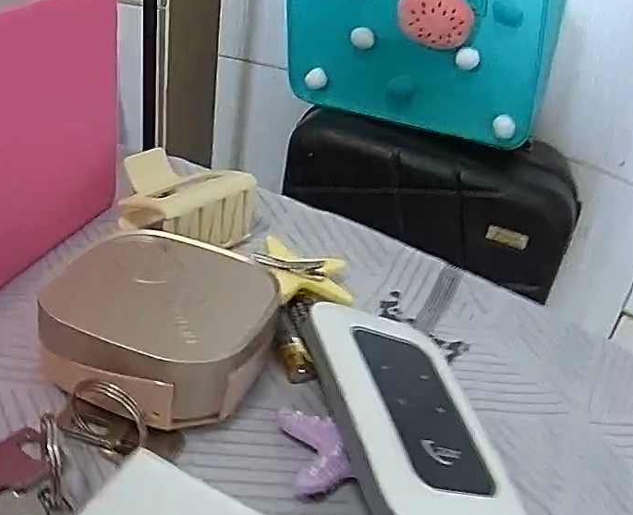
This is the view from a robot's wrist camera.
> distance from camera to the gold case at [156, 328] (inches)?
8.2
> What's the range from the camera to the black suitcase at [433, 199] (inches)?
31.6
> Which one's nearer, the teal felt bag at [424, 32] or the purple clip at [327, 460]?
purple clip
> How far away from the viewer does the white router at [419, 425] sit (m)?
0.211
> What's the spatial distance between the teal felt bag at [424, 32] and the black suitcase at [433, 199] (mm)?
193
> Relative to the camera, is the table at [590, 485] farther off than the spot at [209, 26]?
No
